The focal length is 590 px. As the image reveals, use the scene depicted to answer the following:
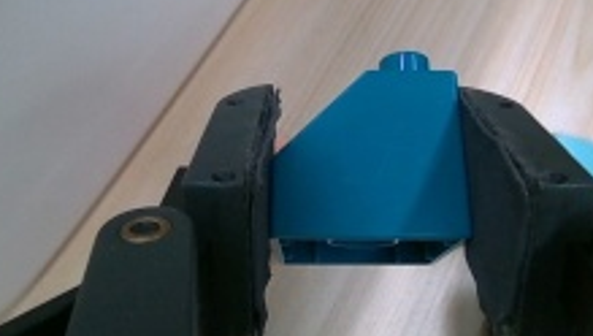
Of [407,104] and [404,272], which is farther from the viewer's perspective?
[404,272]

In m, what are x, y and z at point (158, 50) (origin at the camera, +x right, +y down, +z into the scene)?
(-0.040, -0.035, 0.171)

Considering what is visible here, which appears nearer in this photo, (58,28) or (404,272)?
(58,28)

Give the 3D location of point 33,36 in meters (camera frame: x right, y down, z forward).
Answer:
(-0.054, -0.027, 0.120)

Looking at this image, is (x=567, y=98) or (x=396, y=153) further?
(x=567, y=98)

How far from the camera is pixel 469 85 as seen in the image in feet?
0.72

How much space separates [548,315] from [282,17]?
0.18 metres

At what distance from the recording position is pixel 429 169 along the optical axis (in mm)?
87

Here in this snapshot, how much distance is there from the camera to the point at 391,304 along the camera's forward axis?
19.0cm

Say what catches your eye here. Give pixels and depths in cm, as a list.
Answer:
- blue sloped brick [366,172]: 8.6 cm

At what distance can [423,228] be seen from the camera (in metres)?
0.09

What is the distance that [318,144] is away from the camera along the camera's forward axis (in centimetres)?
8.8

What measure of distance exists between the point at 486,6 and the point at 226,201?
0.20m

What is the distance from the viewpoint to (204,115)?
8.24 inches

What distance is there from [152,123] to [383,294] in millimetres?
96

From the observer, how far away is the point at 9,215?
0.489ft

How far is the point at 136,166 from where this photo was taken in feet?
0.66
